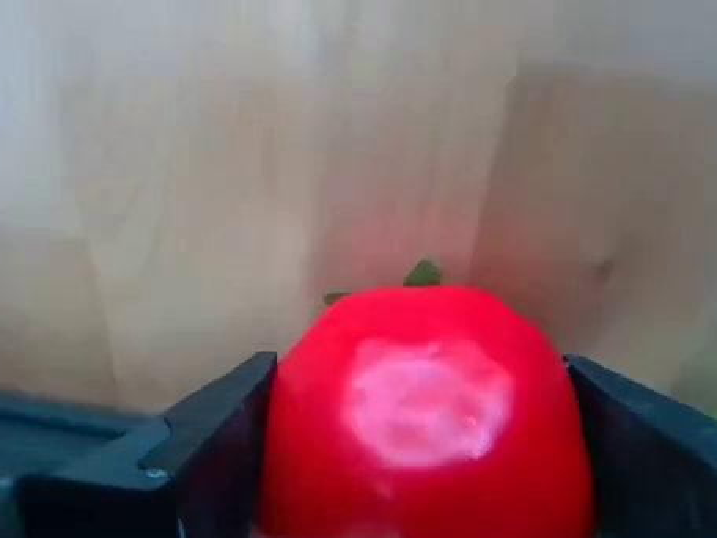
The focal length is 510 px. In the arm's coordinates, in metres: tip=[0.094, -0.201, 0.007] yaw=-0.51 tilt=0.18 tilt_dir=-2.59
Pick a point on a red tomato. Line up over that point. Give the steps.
Red tomato: at (423, 425)
Spot straight below the gripper: (403, 377)
Gap right in the picture ≈ 0.003 m
Gap up in the picture ≈ 0.013 m, after correcting for the viewing angle (in raw pixels, the point is below the landing spot)
Picture right, in the arm's axes = (cos(yaw), sin(yaw)) = (cos(-0.51), sin(-0.51)) = (0.873, -0.488)
Picture up, in the arm's axes = (-sin(yaw), cos(yaw)) = (0.488, 0.873)
Move = gap right × picture right + gap up × picture up = 0.003 × (0.873, -0.488) + 0.013 × (0.488, 0.873) = (0.009, 0.010) m
Goal = tip + move = (0.094, -0.201) + (0.009, 0.010) = (0.103, -0.191) m
Distance to move = √(0.009² + 0.010²) = 0.013 m
Lined up before moving (within 0.02 m)? 0.013 < 0.02, so yes
